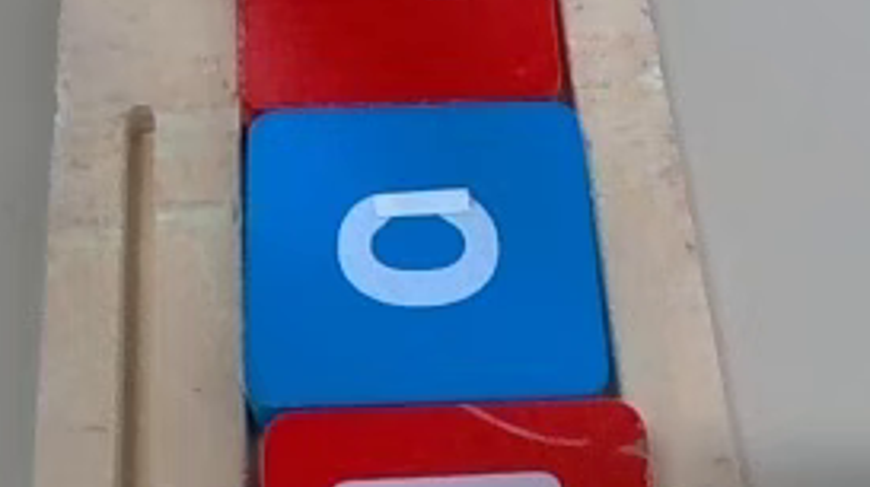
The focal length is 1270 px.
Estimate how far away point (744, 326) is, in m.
0.117
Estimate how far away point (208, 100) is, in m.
0.124
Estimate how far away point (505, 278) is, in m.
0.109
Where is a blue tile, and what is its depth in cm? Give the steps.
Position in the image: (399, 288)
Edges: (245, 267), (595, 243)
Size in the image = sqrt((595 - 245)**2 + (267 - 243)**2) = 351 px
Actual size ~ 3.1 cm
Distance = focal length * actual size / size in the image = 1270 * 3.1 / 351 = 11.2 cm
